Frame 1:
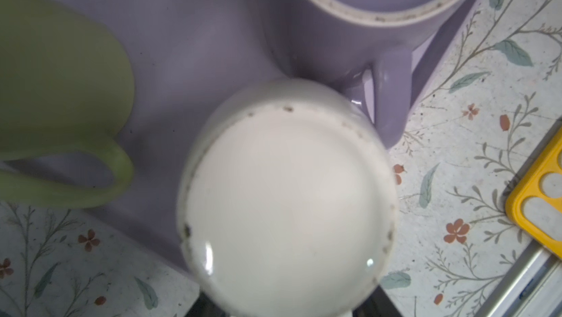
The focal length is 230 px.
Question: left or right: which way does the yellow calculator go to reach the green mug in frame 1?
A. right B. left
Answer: B.

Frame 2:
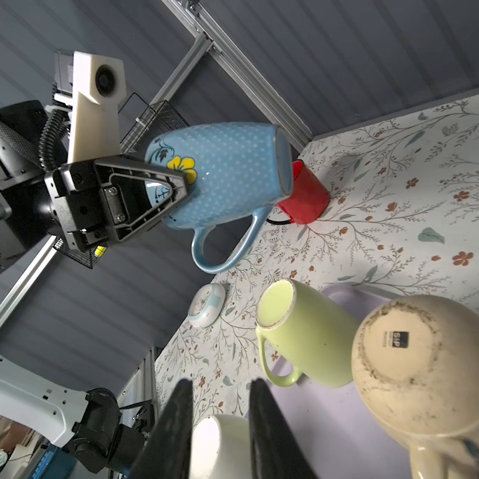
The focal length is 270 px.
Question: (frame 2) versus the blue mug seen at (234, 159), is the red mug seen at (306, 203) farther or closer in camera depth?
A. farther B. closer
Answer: A.

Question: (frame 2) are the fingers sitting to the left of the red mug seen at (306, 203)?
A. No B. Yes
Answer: B.

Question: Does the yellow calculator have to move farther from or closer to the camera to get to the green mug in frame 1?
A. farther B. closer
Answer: B.

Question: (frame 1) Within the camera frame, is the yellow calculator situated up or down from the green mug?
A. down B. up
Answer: A.

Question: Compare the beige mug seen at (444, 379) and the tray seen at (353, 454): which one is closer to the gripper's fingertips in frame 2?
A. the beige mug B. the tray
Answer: A.

